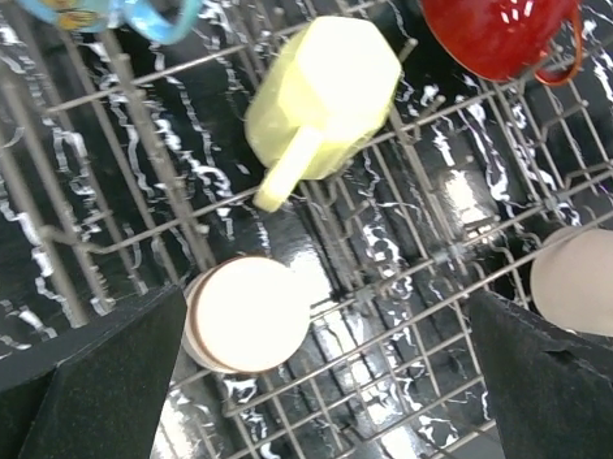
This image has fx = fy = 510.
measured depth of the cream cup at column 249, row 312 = 288 mm
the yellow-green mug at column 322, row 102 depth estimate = 286 mm
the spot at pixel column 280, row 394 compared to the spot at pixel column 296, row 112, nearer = the spot at pixel column 296, row 112
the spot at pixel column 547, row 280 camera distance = 385 mm
